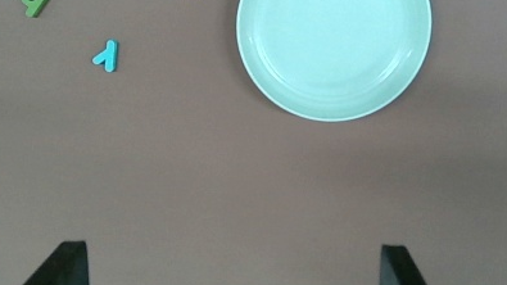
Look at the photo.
**which way in the cam pic up or down so the jaws face the blue plate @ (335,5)
[A] down
[B] up**
[B]

**How far does the hand have to reach forward to get level with the blue plate?
[A] 1664 mm
[B] 369 mm
[C] 783 mm
[D] 174 mm**
[B]

**Need to know: does aligning with the blue plate require a leftward move of the jaws?
[A] Yes
[B] No**
[B]

